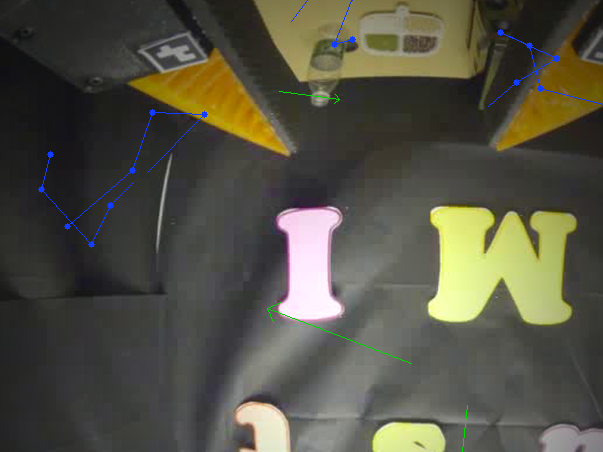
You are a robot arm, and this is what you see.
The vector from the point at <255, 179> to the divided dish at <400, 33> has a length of 52.0 centimeters.
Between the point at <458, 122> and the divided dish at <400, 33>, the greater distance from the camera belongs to the point at <458, 122>.
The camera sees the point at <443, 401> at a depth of 76.3 centimeters.
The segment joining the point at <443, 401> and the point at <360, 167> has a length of 66.7 centimeters.
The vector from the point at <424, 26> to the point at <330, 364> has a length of 85.7 centimeters.
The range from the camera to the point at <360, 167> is 88.5 centimeters.
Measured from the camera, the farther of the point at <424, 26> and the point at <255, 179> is the point at <255, 179>.
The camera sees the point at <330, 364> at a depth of 85.1 centimeters.
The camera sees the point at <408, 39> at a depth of 64.2 centimeters.
